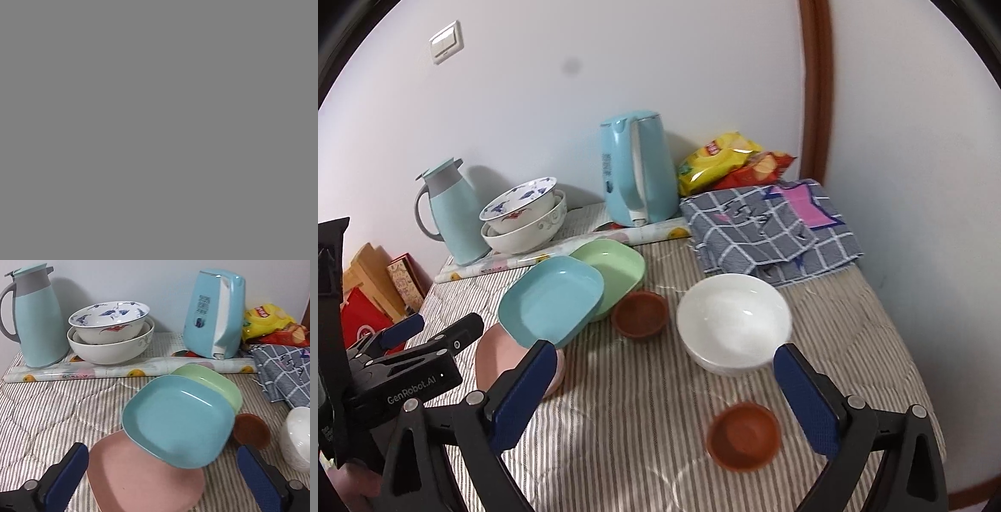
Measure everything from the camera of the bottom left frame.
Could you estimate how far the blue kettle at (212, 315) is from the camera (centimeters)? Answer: Roughly 37 cm from the viewpoint.
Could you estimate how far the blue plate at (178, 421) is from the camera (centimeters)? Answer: Roughly 27 cm from the viewpoint.
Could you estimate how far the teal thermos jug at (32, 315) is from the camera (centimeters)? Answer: Roughly 33 cm from the viewpoint.
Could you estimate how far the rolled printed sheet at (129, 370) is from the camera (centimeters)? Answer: Roughly 38 cm from the viewpoint.
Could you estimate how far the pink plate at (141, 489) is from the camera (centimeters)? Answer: Roughly 23 cm from the viewpoint.
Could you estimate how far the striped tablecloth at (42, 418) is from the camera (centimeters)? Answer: Roughly 31 cm from the viewpoint.
